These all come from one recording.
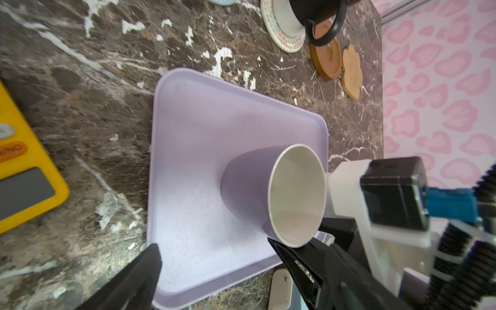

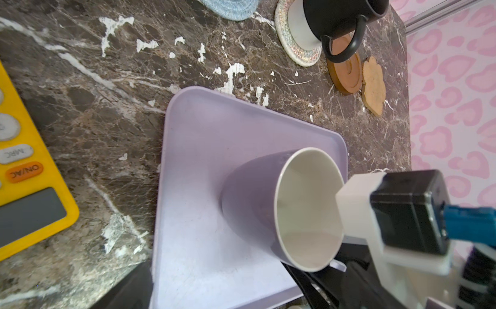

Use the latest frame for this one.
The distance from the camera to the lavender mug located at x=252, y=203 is 16 centimetres.
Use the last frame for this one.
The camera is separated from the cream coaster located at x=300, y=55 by 31 centimetres.
